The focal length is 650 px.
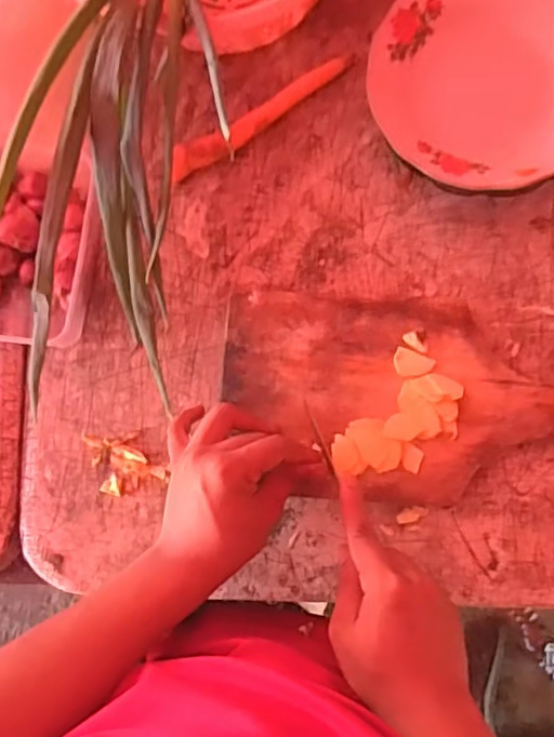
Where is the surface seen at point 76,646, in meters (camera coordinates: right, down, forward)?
(-0.124, 0.173, 0.375)

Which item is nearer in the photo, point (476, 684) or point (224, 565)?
point (224, 565)

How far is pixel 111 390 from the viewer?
0.548 meters

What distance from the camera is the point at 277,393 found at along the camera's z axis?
0.518m

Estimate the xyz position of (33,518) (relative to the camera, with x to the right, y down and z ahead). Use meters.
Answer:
(-0.206, 0.128, 0.527)

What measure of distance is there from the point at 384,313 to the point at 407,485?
0.136m

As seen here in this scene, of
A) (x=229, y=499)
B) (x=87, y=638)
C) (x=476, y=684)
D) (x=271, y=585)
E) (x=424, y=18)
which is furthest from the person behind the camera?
(x=476, y=684)

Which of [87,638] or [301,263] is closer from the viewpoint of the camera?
[87,638]

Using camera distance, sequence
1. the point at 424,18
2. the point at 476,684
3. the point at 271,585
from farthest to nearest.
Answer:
1. the point at 476,684
2. the point at 424,18
3. the point at 271,585

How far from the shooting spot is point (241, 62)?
59.2cm

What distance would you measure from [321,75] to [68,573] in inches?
17.82

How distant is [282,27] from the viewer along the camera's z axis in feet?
1.811

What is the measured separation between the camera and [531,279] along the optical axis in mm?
536

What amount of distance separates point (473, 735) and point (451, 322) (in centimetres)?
29.6

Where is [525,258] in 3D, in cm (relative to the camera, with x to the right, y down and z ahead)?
(19.4, -8.1, 54.0)

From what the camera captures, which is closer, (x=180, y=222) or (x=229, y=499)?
(x=229, y=499)

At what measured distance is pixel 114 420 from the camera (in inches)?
21.28

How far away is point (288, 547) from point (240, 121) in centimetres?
34.7

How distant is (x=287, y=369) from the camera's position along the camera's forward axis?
522mm

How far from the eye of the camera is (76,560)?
20.30 inches

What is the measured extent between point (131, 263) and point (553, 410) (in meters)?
0.330

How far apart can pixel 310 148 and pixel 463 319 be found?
19.1cm

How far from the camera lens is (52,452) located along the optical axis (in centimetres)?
53.8
